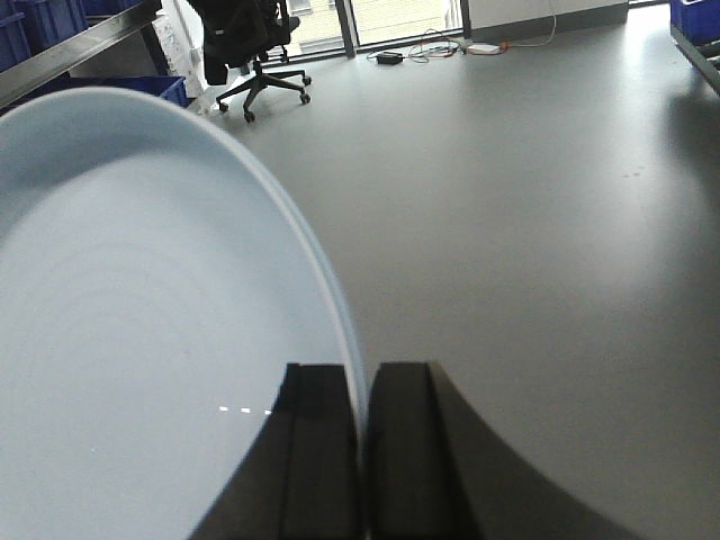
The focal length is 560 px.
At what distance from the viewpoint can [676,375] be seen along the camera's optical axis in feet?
4.21

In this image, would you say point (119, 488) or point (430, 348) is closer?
point (119, 488)

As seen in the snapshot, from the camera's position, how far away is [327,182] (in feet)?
8.24

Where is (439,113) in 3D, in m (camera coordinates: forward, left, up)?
(2.915, -0.418, 0.722)

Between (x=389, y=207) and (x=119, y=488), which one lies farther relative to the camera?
(x=389, y=207)

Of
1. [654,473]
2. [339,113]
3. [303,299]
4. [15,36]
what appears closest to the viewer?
[303,299]

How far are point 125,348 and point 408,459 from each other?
0.374ft

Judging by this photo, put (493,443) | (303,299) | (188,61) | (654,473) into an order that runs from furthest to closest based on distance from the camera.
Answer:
1. (188,61)
2. (654,473)
3. (303,299)
4. (493,443)

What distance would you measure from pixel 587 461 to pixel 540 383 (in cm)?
22.7

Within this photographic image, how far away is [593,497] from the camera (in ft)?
3.59

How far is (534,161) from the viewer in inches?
88.90

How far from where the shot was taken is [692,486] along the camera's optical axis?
1068 mm

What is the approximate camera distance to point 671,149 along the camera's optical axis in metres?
2.11

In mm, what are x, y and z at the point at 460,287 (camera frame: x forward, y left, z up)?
(1705, -311, -114)

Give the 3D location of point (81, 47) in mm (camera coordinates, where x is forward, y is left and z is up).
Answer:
(2374, 1178, 861)

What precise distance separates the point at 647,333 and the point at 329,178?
1.53 meters

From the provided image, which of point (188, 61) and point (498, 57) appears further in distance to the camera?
point (188, 61)

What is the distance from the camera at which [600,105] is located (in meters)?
2.56

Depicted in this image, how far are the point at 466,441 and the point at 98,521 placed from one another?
5.38 inches

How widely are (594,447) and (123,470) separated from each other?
1214mm

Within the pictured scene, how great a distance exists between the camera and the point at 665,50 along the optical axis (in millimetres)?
2926

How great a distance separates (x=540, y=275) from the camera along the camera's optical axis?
1676 mm

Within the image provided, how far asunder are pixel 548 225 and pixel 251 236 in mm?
1843
